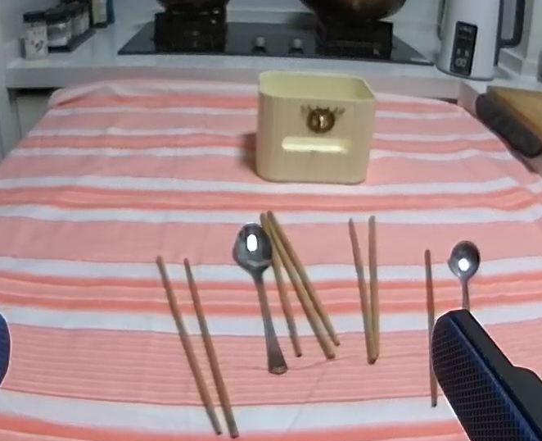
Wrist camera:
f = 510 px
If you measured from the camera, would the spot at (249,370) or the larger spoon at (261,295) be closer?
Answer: the spot at (249,370)
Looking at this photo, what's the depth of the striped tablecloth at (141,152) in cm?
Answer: 77.1 centimeters
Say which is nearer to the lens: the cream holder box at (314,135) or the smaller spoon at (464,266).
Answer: the smaller spoon
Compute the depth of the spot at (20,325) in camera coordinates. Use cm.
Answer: 43.0 centimeters
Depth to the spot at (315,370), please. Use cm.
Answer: 42.2 centimeters
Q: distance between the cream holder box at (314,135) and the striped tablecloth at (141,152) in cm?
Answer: 27.9 centimeters
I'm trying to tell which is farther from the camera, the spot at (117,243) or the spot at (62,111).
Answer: the spot at (62,111)
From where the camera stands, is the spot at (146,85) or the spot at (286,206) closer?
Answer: the spot at (286,206)
